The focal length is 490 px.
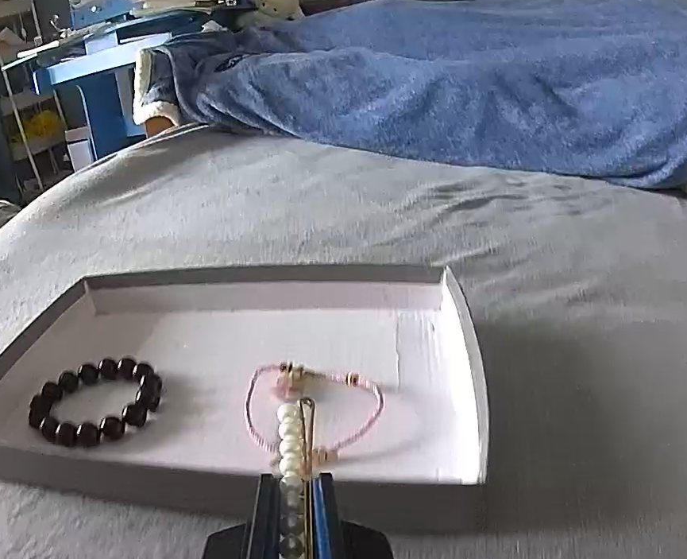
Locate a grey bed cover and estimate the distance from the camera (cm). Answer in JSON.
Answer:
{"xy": [654, 408], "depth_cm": 25.8}

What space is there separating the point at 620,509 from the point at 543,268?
268mm

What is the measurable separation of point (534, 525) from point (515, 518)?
0.40 inches

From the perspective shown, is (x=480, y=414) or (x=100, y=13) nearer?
(x=480, y=414)

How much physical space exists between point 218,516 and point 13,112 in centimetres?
225.9

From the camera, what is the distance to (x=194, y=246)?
49.7 cm

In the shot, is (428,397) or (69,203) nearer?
(428,397)

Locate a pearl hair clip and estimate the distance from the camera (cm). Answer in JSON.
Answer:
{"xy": [291, 440], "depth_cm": 12.2}

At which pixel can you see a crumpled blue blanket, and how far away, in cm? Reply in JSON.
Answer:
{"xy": [496, 82], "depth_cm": 82.1}

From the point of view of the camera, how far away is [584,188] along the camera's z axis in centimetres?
68.1

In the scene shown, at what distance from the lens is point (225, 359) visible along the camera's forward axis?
12.34 inches

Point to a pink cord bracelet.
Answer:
(368,408)

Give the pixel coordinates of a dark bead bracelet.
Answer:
(94, 401)

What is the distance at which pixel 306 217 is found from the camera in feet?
1.77

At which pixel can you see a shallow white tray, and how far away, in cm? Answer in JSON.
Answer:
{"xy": [468, 359], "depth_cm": 25.3}

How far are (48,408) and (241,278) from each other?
0.546 feet

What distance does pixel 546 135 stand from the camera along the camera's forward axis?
2.577 feet

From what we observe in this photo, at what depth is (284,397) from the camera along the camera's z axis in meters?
0.27

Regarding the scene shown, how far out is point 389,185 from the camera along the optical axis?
64.9cm

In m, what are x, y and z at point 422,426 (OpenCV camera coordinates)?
(0.043, 0.077, 0.251)

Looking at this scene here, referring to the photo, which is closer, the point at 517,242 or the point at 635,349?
the point at 635,349

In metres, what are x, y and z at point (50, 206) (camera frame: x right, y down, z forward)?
(-0.421, -0.126, 0.624)

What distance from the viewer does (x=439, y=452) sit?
23.4 cm
